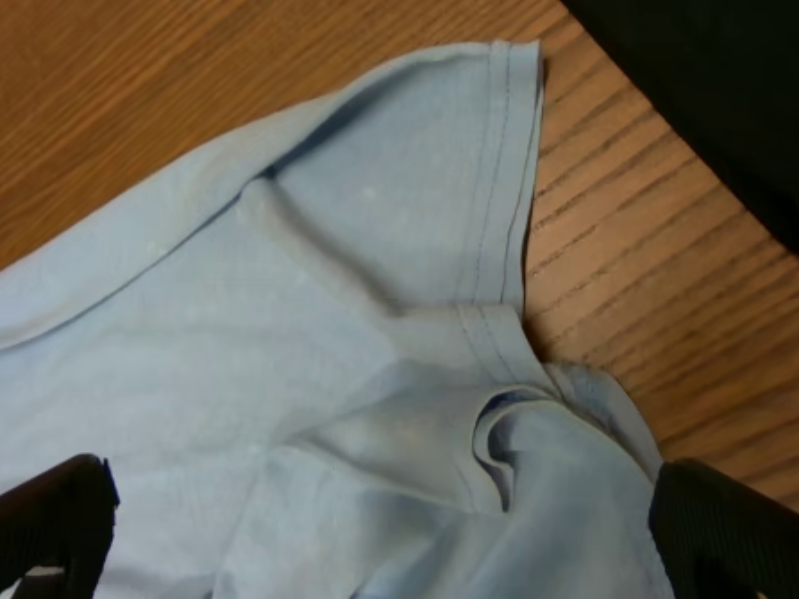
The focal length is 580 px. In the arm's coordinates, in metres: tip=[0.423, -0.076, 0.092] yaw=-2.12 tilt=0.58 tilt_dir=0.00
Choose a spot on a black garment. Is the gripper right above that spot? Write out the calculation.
Black garment: at (787, 54)
Spot straight below the gripper: (474, 405)
Offset right in the picture ≈ 0.087 m
Offset up in the picture ≈ 0.101 m
Picture right, in the arm's axes = (cos(yaw), sin(yaw)) = (cos(-2.12), sin(-2.12)) = (-0.522, -0.853)
Picture up, in the arm's axes = (-sin(yaw), cos(yaw)) = (0.853, -0.522)
Move = offset right * picture right + offset up * picture up = 0.087 * (-0.522, -0.853) + 0.101 * (0.853, -0.522) = (0.041, -0.127) m
Goal = tip + move = (0.423, -0.076) + (0.041, -0.127) = (0.464, -0.203) m
Length of the move = sqrt(0.041^2 + (-0.127)^2) = 0.133 m
Lined up (within 0.02 m)? 0.133 >= 0.02, so no
